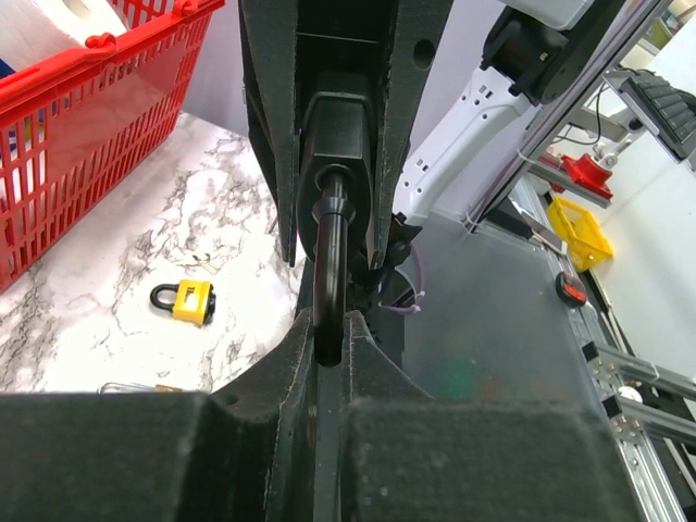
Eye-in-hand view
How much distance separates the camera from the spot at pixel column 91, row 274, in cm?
It's 47 cm away.
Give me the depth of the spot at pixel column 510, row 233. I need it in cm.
Somewhere near 97 cm.
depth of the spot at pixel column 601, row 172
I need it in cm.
136 cm from the camera.
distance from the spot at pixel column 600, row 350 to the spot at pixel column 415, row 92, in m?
About 0.77 m apart.
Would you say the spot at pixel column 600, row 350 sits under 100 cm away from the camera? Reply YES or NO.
YES.
